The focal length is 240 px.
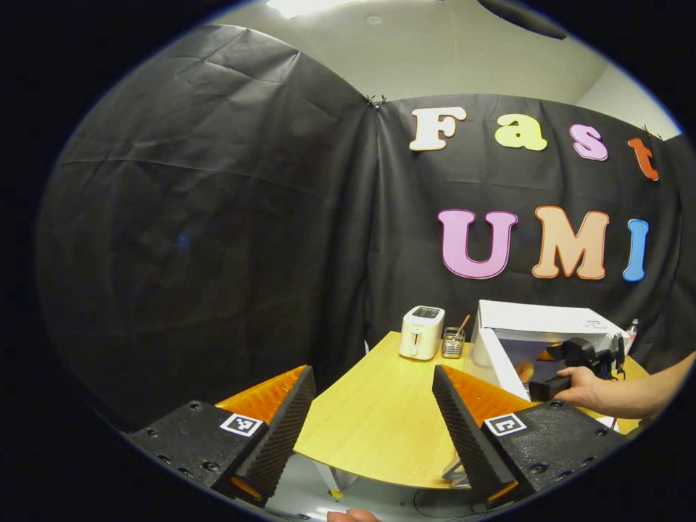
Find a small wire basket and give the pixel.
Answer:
(452, 342)

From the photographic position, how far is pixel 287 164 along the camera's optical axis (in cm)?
61.3

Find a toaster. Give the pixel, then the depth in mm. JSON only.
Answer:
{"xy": [420, 332], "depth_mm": 639}

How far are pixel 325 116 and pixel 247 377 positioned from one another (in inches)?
39.13

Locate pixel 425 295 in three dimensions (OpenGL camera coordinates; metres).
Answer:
(0.309, -0.157, -0.878)

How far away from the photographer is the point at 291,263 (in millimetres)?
664

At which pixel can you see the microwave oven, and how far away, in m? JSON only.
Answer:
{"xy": [538, 322], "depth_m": 0.382}

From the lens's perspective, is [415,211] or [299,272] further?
[415,211]

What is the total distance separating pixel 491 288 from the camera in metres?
0.734

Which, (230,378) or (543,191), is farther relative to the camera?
(543,191)

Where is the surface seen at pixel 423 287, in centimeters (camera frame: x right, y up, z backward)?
(29.8, -12.0, -88.4)

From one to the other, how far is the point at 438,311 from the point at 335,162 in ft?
2.341

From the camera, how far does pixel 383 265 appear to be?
951mm

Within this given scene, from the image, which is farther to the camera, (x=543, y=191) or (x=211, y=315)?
(x=543, y=191)

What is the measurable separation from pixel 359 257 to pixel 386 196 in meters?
0.320

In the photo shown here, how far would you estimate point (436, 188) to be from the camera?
84.6 cm

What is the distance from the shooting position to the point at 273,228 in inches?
23.79

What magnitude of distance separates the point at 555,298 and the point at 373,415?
77.1cm

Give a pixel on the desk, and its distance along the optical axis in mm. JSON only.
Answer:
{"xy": [382, 420], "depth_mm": 386}

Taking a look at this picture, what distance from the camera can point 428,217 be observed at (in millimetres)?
867

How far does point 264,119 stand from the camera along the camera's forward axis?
1.681 feet
